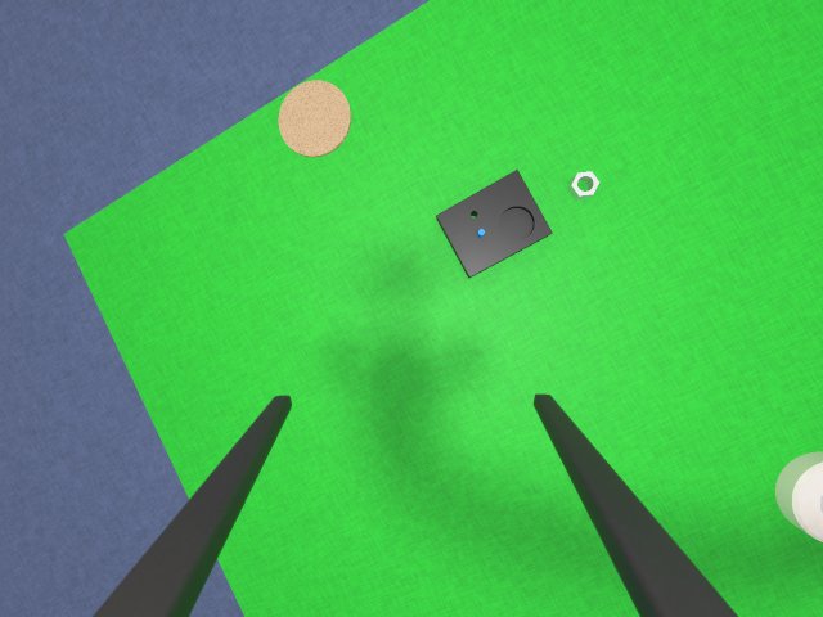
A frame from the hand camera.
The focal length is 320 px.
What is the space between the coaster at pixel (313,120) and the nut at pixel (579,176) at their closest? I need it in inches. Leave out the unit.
10.7

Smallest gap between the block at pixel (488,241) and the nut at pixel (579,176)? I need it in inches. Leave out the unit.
1.7

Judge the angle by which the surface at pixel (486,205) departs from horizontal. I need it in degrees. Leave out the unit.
0

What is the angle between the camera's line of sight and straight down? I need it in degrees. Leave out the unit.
7

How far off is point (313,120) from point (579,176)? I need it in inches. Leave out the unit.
12.8

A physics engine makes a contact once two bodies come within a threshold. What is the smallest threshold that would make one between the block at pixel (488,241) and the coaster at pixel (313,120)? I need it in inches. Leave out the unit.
6.0

